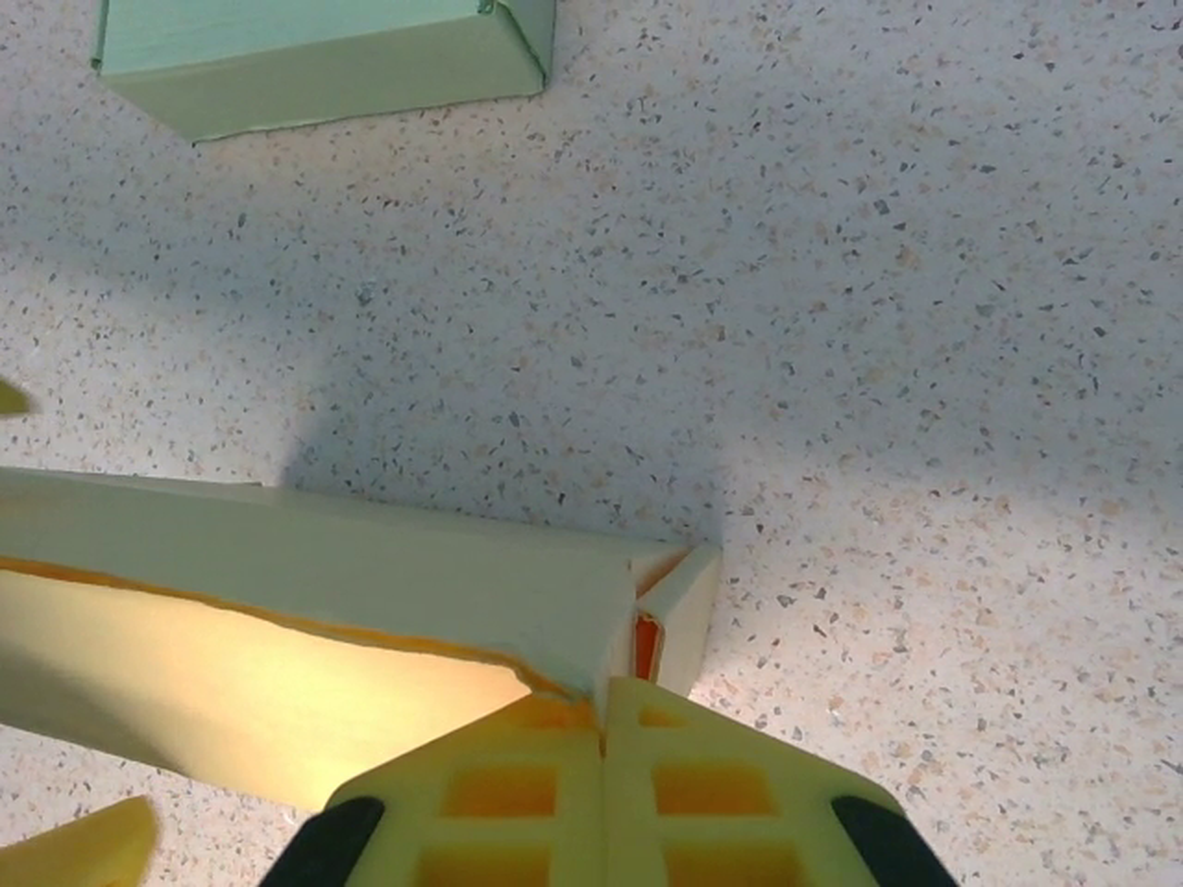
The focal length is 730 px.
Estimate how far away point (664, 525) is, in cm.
21.2
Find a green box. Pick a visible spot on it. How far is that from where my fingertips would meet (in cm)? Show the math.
Where the fingertips would meet: pixel (604, 719), depth ~ 9.3 cm
Green box: pixel (315, 56), depth ~ 21.9 cm
Ahead = object depth - fingertip depth = 21.9 - 9.3 = 12.6 cm
Right of the fingertips ~ -8.7 cm
Down from the fingertips ~ -15.5 cm
Total distance = sqrt(ahead**2 + right**2 + down**2) = sqrt(12.6**2 + (-8.7)**2 + (-15.5)**2) = 21.8 cm
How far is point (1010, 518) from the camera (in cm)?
18.7
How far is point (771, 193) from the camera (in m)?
0.21
